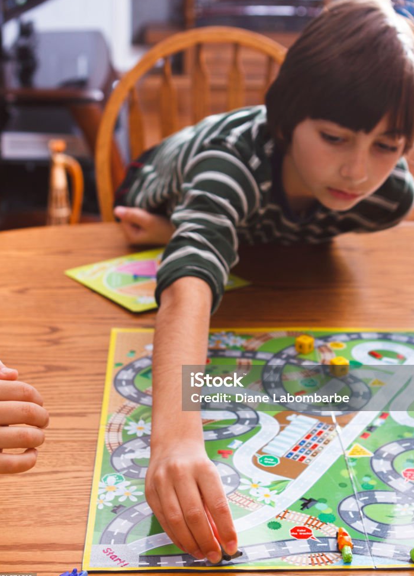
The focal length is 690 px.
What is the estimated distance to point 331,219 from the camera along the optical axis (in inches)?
39.6

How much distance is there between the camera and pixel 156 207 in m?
1.07

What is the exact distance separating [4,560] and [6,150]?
6.23 ft

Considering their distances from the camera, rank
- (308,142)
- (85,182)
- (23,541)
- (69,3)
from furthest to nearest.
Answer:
(69,3), (85,182), (308,142), (23,541)

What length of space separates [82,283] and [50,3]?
2.94 m

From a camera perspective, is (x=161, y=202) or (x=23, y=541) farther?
(x=161, y=202)

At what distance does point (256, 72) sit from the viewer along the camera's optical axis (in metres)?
3.71

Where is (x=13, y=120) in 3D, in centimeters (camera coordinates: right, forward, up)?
(-66, 237, 58)

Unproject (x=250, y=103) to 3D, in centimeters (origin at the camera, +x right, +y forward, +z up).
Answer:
(23, 362, 96)

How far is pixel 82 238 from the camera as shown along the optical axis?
3.29 feet

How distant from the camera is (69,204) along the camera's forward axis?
80.3 inches

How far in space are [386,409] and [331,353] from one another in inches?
4.0

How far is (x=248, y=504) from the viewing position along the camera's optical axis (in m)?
0.54

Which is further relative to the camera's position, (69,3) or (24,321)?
(69,3)

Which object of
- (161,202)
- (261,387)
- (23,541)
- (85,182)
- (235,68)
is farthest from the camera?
(85,182)

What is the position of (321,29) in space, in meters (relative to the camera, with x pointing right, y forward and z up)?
(0.14, 0.86, 0.32)

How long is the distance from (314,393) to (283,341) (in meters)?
0.10

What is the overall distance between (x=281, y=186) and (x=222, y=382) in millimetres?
362

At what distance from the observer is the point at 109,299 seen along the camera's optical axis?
839 millimetres

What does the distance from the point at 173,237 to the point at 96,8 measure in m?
3.15

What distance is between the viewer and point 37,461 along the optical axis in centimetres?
58

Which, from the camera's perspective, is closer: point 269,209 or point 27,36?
point 269,209

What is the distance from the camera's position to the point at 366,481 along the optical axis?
22.1 inches
